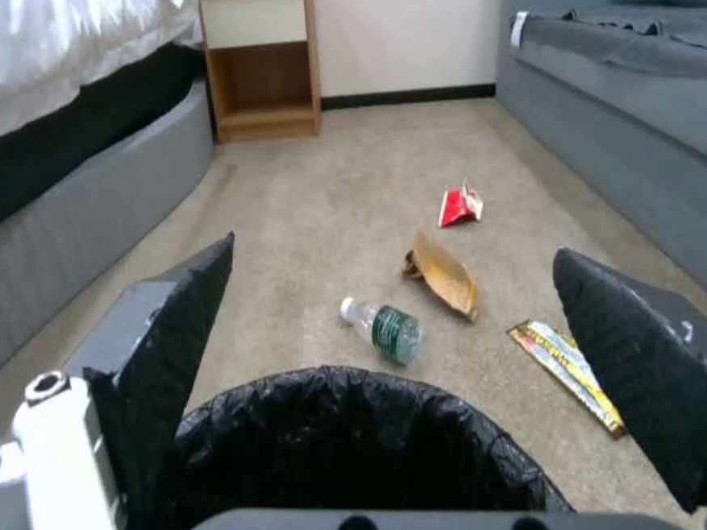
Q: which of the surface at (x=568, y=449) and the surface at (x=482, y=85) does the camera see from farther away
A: It's the surface at (x=482, y=85).
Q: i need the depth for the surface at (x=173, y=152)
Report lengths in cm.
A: Looks like 111.9 centimetres.
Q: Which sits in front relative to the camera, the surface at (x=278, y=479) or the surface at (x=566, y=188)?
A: The surface at (x=278, y=479), I think.
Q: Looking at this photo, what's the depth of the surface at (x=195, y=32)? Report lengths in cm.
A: It's 140.7 centimetres away.
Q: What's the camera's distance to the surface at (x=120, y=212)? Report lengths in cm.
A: Roughly 94.1 centimetres from the viewpoint.
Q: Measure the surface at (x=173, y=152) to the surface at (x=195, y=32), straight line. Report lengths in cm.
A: Best guess: 48.8 centimetres.
